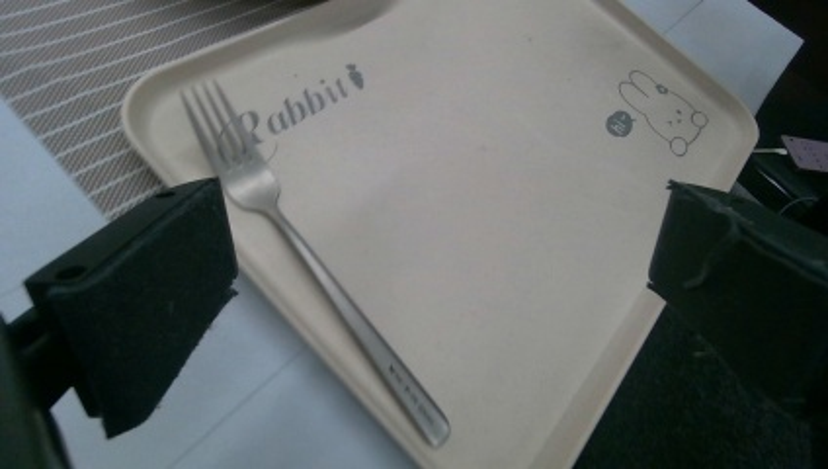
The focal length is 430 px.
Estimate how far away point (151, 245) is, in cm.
6.5
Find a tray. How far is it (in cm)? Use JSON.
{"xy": [481, 129], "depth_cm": 26.6}
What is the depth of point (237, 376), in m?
0.171
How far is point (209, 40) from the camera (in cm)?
24.3
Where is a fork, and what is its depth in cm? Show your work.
Position in the image: (243, 170)
Edges: (189, 90), (432, 447)
Span in the image = √((432 − 189)² + (447 − 90)²) = 432 px
Real span ≈ 21.1 cm
Distance from the camera = focal length × real span / span in the image = 430 × 21.1 / 432 = 21.0 cm
